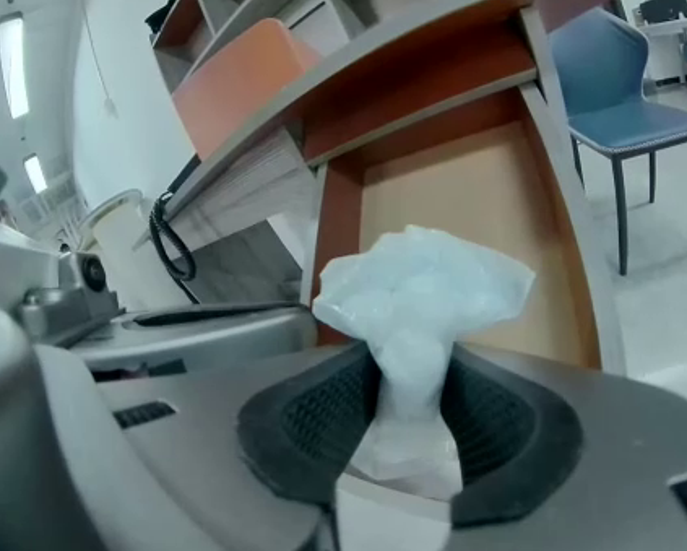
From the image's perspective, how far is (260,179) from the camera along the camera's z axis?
0.845 feet

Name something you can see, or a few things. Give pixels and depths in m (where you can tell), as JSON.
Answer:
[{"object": "open desk drawer", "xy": [450, 200], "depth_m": 0.184}, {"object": "black coiled cord", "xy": [168, 238]}, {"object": "blue chair", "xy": [630, 109], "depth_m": 0.297}]

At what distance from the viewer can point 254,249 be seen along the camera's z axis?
88.6cm

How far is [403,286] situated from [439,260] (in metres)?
0.017

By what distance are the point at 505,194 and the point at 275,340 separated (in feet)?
0.590

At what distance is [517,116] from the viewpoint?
0.138 meters

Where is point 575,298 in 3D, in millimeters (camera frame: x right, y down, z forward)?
(133, 22, 104)

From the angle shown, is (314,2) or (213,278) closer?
(314,2)

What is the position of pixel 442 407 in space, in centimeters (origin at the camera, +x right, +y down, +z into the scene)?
(3.9, 5.9, 9.8)

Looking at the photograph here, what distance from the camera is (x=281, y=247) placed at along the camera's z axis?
0.977m

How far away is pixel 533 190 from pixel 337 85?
0.546 feet

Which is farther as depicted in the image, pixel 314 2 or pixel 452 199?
pixel 314 2

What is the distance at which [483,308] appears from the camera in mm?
85

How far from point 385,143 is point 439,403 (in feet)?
0.701

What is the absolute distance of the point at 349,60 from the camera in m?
0.102

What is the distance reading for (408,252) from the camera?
9.2cm

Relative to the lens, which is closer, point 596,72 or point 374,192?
point 374,192

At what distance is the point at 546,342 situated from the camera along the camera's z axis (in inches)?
4.88
